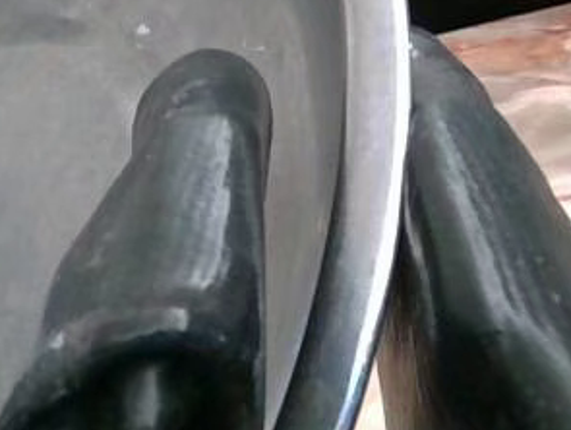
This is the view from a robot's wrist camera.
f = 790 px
From where the picture was taken, the spot at (103,82) is about 13.9cm away.
From where the picture was taken, the spot at (353,57) is about 7.2cm away.
From where the picture was taken, the spot at (279,31) is about 11.2cm away.
From where the picture was taken, the spot at (440,233) is about 6.3cm away.
